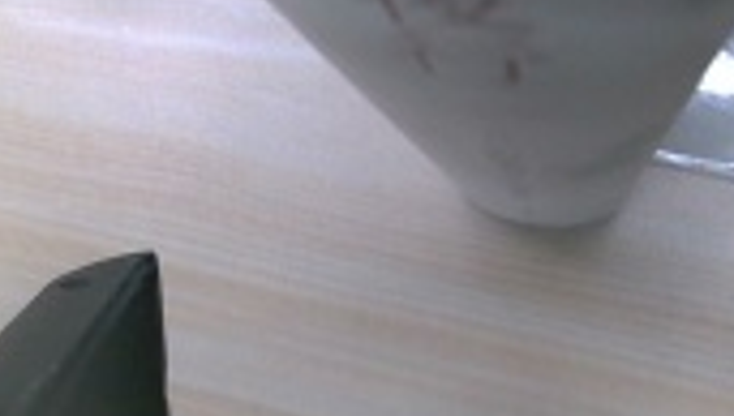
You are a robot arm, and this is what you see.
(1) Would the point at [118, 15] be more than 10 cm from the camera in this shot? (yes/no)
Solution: Yes.
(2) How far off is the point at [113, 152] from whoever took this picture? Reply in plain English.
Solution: 23.7 cm or so.
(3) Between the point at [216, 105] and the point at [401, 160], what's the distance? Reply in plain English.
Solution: About 4.9 cm.
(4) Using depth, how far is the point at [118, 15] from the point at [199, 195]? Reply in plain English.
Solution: About 5.2 cm, straight-line.
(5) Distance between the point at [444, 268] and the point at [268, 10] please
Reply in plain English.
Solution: Close to 7.7 cm.
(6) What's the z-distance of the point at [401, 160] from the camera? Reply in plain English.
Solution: Close to 22.1 cm.
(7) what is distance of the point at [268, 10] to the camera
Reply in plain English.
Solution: Close to 23.2 cm.
